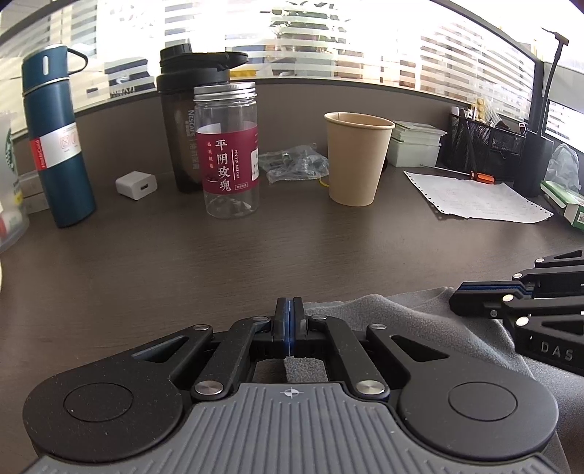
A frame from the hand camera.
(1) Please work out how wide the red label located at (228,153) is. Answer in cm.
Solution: 5.6 cm
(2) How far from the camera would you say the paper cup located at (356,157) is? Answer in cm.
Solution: 26.3 cm
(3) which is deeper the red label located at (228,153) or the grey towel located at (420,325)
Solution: the red label
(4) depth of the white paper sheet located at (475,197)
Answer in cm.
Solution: 33.8 cm
